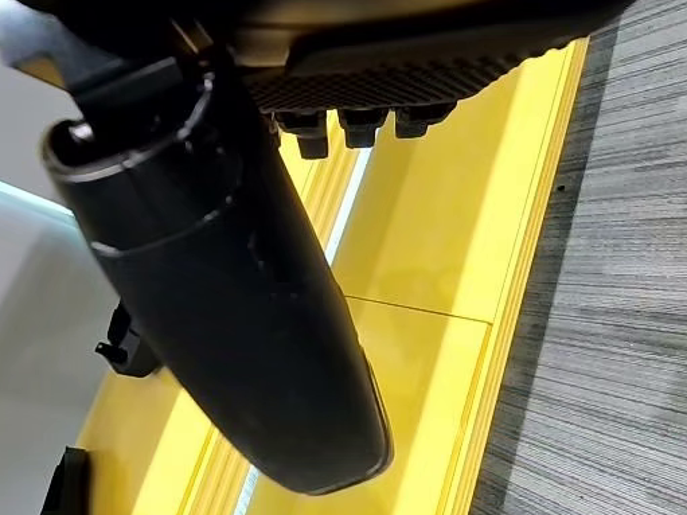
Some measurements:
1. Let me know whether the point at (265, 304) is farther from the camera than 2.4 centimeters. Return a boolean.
True
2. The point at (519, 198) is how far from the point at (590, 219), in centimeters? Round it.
19
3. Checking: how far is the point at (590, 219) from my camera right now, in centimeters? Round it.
72
